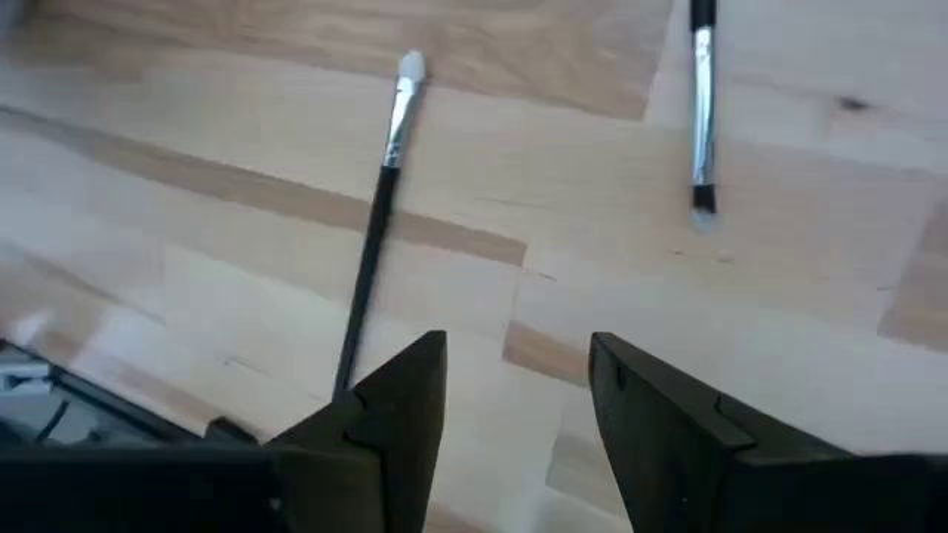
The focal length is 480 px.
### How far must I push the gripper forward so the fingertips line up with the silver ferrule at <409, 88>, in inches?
roughly 3.1 inches

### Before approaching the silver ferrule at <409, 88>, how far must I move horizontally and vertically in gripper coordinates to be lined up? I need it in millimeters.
left by 33 millimeters and up by 56 millimeters

